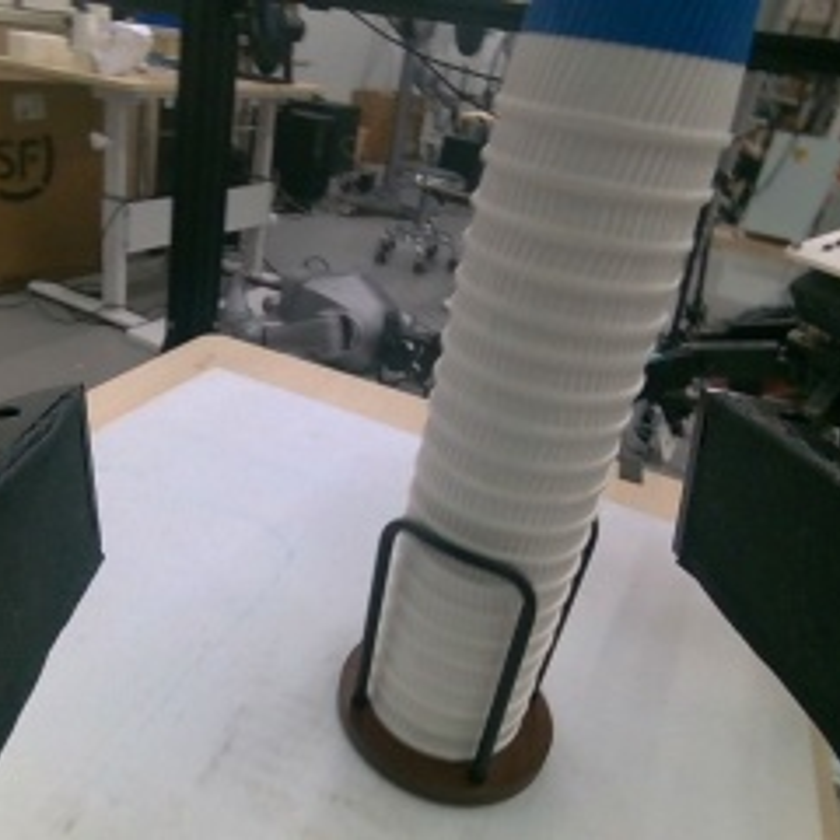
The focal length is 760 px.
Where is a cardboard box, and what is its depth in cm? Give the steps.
Location: (15, 162)
Edges: (3, 82), (3, 285)
Apparent size = 285 − 82 = 203 px
Real size ≈ 62.0 cm
Depth = focal length × real size / apparent size = 760 × 62.0 / 203 = 232.1 cm
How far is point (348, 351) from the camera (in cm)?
210.3
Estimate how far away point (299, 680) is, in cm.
39.6
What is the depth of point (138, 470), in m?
0.55
